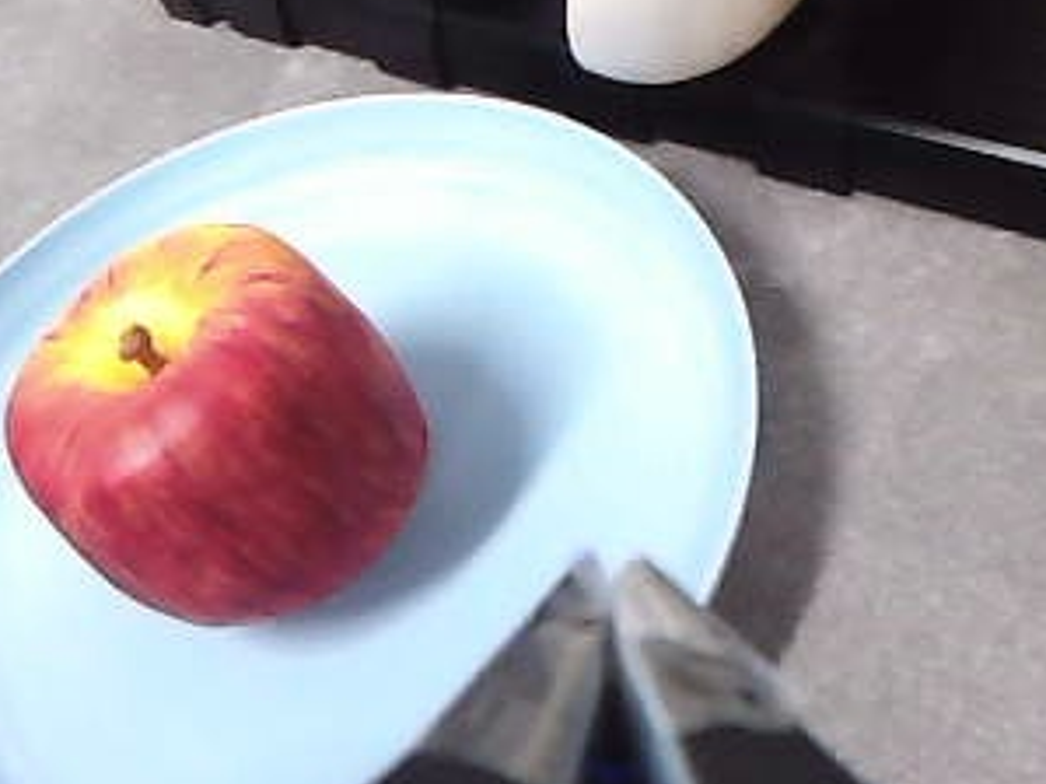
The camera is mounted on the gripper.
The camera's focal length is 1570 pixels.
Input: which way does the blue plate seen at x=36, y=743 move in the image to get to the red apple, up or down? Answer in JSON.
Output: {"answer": "up"}
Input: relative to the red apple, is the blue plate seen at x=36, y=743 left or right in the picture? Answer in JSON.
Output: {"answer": "left"}
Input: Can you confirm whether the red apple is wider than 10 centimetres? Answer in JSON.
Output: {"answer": false}
